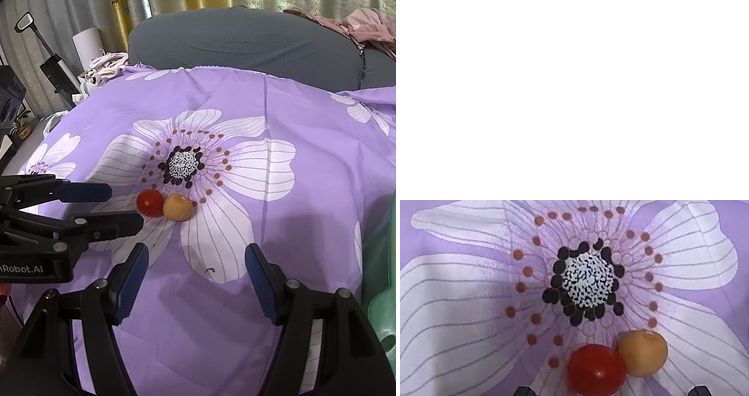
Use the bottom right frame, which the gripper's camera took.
(1) Would a ruler show the yellow-orange fruit at (642,352) as wider than 2.4 inches?
Solution: no
(2) What's the range from the camera to the small red fruit at (595,371)?
Solution: Measured from the camera, the small red fruit at (595,371) is 5.7 inches away.
(3) how far away is the yellow-orange fruit at (642,352) from the camera in this shot
Solution: Seen from the camera, the yellow-orange fruit at (642,352) lies at a depth of 6.1 inches.
